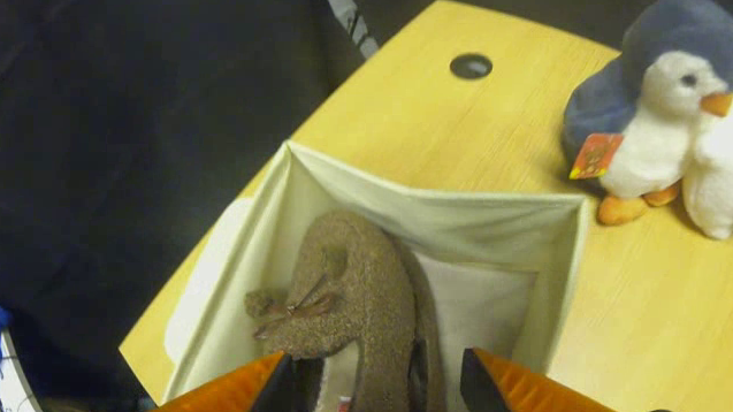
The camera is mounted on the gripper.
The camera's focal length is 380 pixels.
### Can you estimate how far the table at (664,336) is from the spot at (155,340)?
57 centimetres

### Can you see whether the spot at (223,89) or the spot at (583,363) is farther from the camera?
the spot at (223,89)

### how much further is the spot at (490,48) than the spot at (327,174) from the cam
22 centimetres

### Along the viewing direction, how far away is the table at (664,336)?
25 centimetres

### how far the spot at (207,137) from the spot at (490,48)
60 centimetres

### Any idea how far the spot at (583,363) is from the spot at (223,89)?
79 centimetres

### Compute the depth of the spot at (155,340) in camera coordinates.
40 centimetres

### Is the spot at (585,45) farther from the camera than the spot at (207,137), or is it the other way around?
the spot at (207,137)

